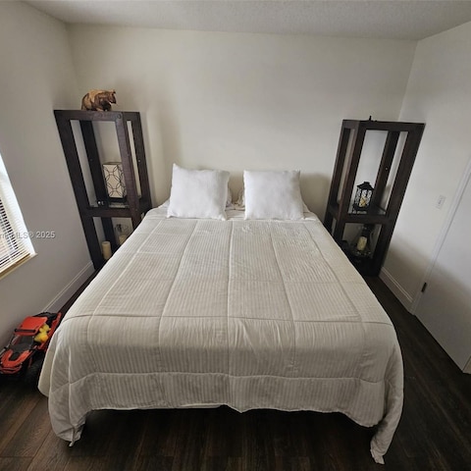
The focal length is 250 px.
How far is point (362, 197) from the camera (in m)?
2.613
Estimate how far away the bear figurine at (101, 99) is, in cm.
216.4
